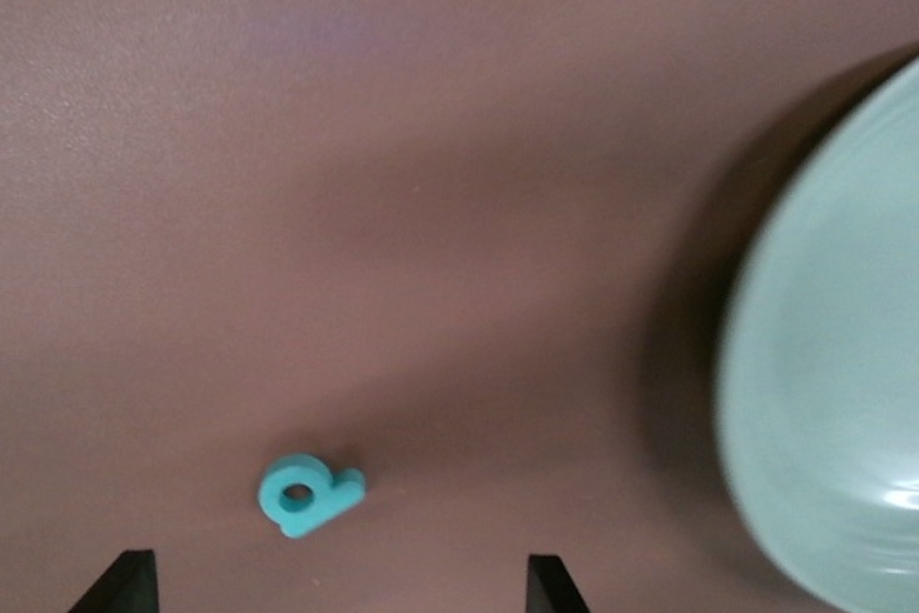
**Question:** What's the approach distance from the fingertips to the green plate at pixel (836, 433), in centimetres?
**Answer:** Close to 4.8 centimetres.

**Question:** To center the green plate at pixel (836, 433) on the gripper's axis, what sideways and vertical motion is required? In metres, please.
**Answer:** Move the gripper 0.158 metres right and 0.022 metres up.

